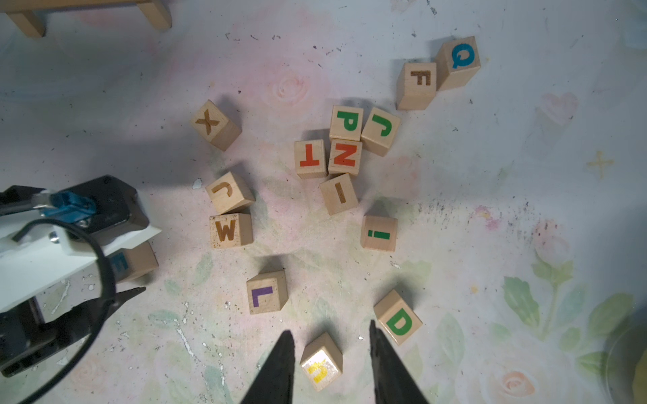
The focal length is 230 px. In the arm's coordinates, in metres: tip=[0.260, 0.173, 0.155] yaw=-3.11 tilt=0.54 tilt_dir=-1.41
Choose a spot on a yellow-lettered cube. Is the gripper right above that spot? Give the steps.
Yellow-lettered cube: at (320, 362)
Going straight down, the gripper lands at: (338, 270)
Offset right in the image ≈ -0.015 m
Offset up in the image ≈ -0.074 m
Image right, in the arm's axes = (cos(yaw), sin(yaw)) = (cos(-3.11), sin(-3.11)) = (-1.000, -0.032)
Image up, in the arm's axes = (-sin(yaw), cos(yaw)) = (0.032, -1.000)
Move = offset right × image right + offset up × image up = -0.015 × (-1.000, -0.032) + (-0.074) × (0.032, -1.000) = (0.013, 0.074) m
New position = tip + move = (0.260, 0.173) + (0.013, 0.074) = (0.273, 0.247) m
Distance to move = √(0.013² + 0.074²) = 0.075 m
Lined up (within 0.02 m)? 0.075 ≥ 0.02, so no
